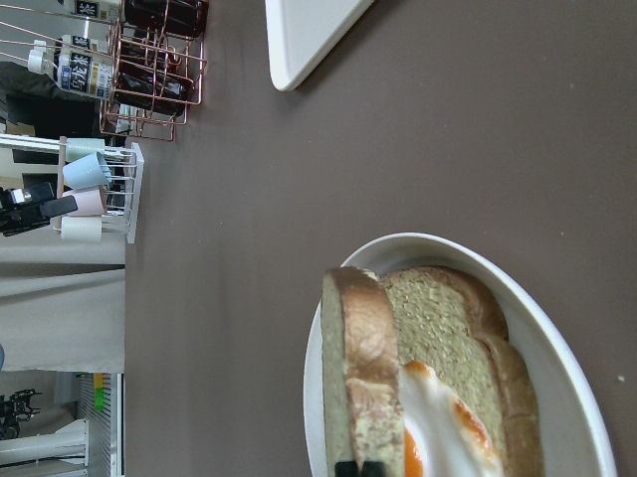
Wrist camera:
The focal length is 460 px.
The real-world distance between pixel <324, 181> and pixel <540, 349> is approximately 20.8 cm.
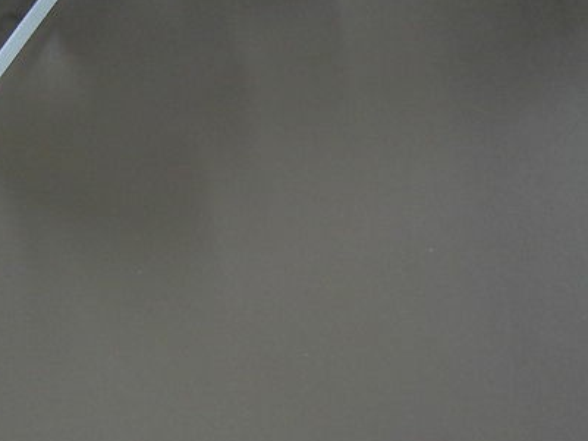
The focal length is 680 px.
The real-world distance between pixel <44, 262> and pixel <255, 230> is approximately 11.6 cm.
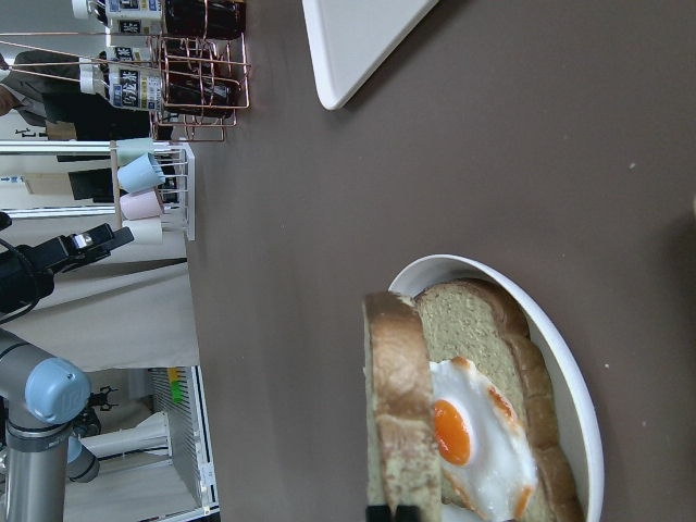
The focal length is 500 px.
The real-world distance between pixel <437, 40> and pixel <460, 423> is approximately 24.3 cm.
